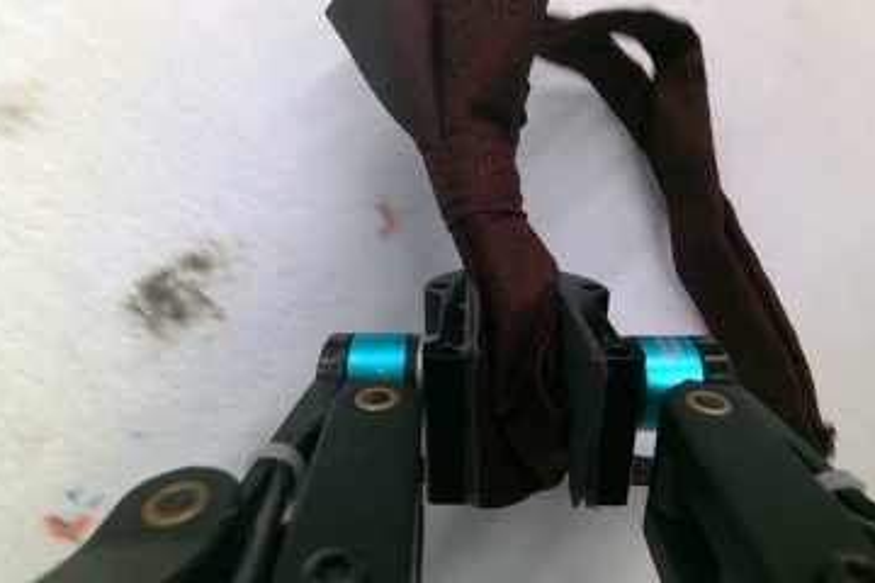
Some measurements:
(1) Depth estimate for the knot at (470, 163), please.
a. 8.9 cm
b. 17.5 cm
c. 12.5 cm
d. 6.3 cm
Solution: a. 8.9 cm
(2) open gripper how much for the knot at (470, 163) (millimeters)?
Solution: 15 mm
